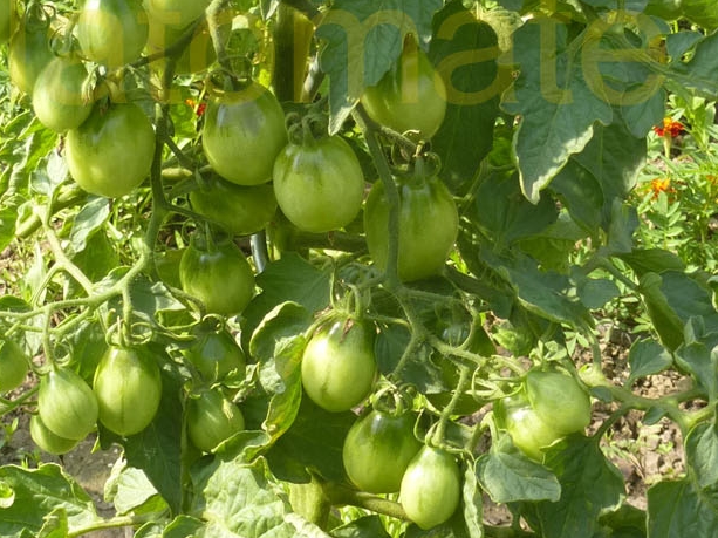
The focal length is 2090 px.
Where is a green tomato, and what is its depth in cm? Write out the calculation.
Location: (412, 226)
Edge pixels: (411, 283), (415, 176)
Apparent span = sqrt((415 - 411)^2 + (283 - 176)^2) = 107 px
True span ≈ 5.2 cm
Depth = focal length * true span / apparent span = 2090 * 5.2 / 107 = 101.6 cm
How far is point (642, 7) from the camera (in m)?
0.99
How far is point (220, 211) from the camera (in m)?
1.06
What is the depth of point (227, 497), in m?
0.99
